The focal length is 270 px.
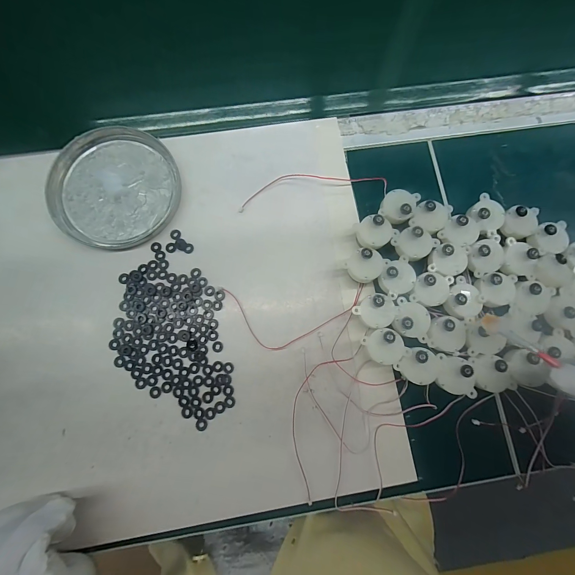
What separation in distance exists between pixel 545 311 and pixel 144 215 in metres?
0.405

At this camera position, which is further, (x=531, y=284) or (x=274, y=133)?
(x=274, y=133)

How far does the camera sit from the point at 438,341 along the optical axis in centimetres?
24.7

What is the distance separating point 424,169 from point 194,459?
1.241 ft

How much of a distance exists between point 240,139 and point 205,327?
0.687ft

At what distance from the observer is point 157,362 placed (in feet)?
0.861

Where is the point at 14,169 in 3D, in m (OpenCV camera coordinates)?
(-0.304, -0.132, 0.305)

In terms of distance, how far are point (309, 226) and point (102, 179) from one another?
0.225 meters

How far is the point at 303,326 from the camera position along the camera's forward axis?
0.271 meters

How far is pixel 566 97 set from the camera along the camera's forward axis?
323 millimetres

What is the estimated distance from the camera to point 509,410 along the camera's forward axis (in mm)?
261

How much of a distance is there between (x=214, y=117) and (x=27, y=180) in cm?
22.4

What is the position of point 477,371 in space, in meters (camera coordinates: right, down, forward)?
(0.169, 0.075, 0.244)

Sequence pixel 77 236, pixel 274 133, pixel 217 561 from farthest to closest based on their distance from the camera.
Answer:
pixel 274 133 > pixel 77 236 > pixel 217 561

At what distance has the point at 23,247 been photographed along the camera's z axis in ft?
0.987

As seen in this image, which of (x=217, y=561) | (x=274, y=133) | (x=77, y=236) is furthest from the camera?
(x=274, y=133)

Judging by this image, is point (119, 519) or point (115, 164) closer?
point (119, 519)

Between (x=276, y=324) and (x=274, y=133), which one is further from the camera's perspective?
(x=274, y=133)

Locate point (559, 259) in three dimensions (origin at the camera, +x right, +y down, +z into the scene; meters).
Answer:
(0.257, -0.027, 0.258)

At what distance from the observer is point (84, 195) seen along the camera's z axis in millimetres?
289

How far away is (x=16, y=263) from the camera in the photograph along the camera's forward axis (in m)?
0.296

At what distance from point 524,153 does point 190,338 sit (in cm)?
41.6

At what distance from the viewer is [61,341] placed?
26.7 cm
